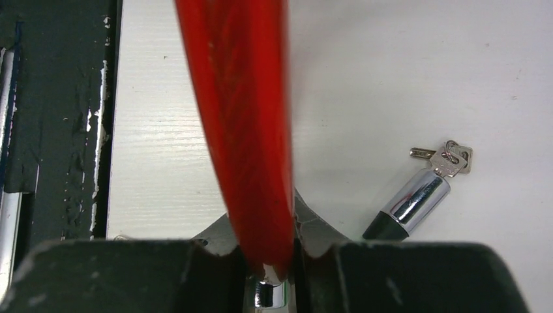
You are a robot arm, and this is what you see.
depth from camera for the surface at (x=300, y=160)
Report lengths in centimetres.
Approx. 18.9 cm.
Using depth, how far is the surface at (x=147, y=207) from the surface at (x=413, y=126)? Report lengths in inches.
Approx. 7.4 in.
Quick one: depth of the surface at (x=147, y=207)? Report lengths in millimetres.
Approx. 182 mm.
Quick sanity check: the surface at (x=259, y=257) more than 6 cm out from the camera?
Yes.
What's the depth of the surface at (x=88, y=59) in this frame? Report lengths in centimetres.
Approx. 19.6 cm.
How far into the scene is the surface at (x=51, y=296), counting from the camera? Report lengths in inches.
Approx. 1.2 in.
